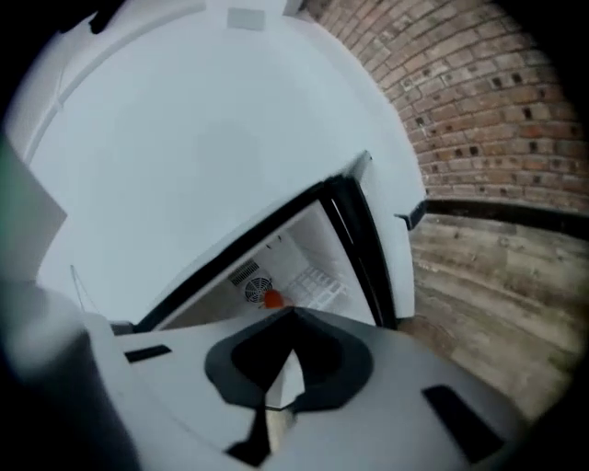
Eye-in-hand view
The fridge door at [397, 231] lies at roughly 45.4 cm from the camera.
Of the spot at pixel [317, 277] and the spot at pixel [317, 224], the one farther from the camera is the spot at pixel [317, 277].
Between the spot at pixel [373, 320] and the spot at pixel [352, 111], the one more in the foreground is the spot at pixel [373, 320].
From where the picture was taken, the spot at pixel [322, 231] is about 23.6 cm away.
